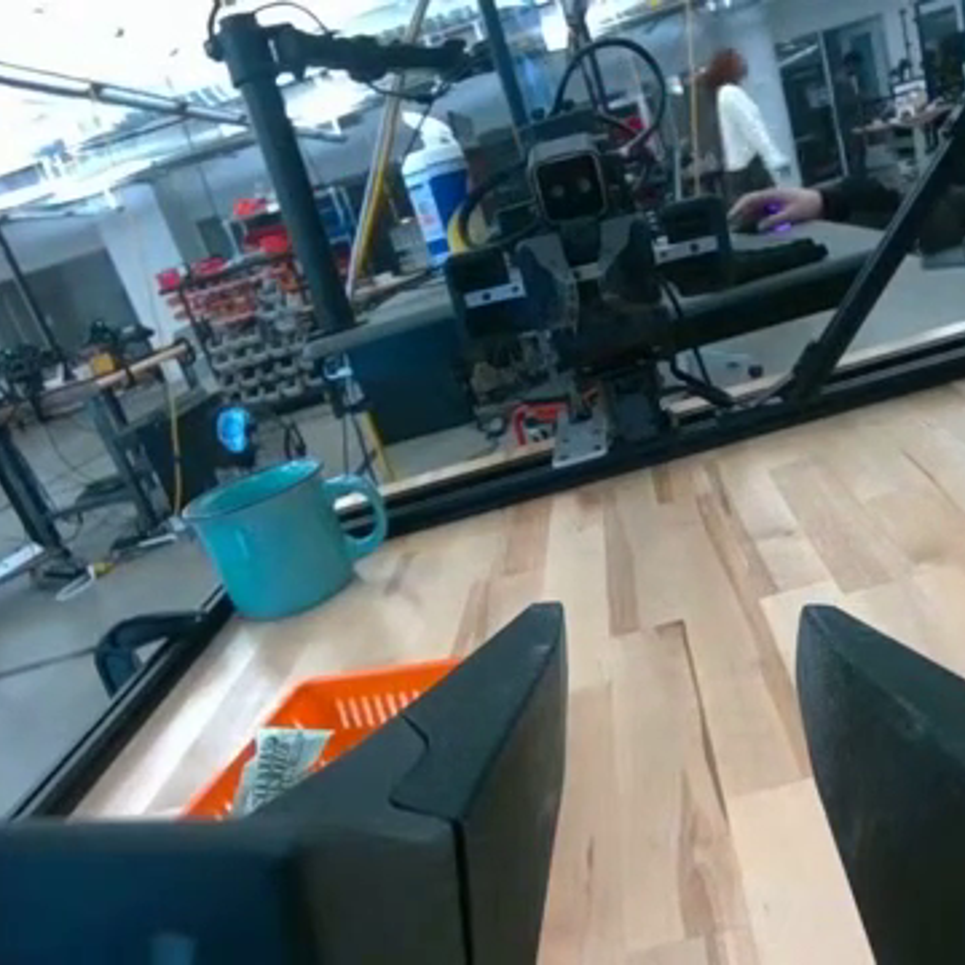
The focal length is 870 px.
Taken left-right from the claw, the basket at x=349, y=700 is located 0.120 m to the left.
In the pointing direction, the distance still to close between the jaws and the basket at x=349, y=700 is 0.221 m.
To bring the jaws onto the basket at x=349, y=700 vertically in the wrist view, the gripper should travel 0.155 m down.
